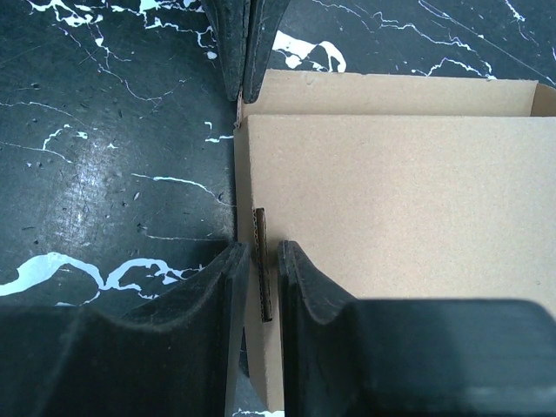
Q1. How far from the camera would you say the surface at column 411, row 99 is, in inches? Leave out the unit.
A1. 7.9

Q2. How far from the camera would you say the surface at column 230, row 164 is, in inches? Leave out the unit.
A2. 6.9

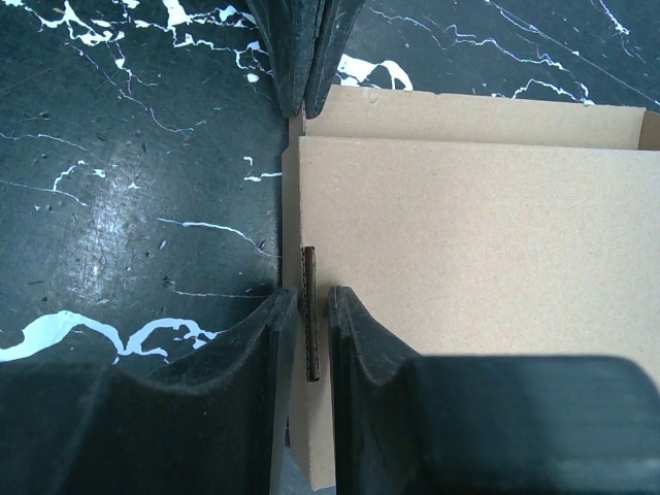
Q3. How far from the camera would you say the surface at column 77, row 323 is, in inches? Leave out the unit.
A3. 6.1

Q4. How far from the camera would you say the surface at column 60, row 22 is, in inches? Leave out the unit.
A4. 6.0

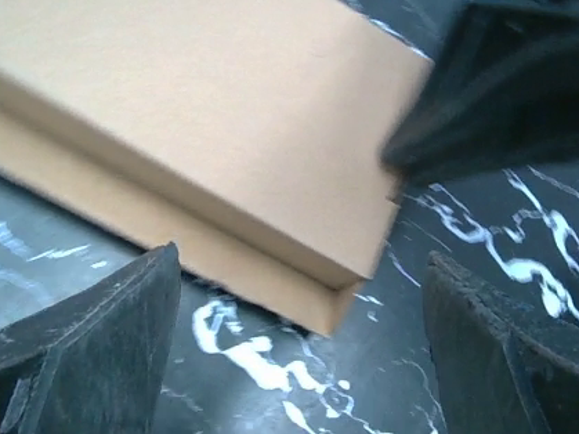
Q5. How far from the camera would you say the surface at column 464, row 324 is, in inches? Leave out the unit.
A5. 4.3

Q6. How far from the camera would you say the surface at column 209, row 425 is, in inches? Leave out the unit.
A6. 8.8

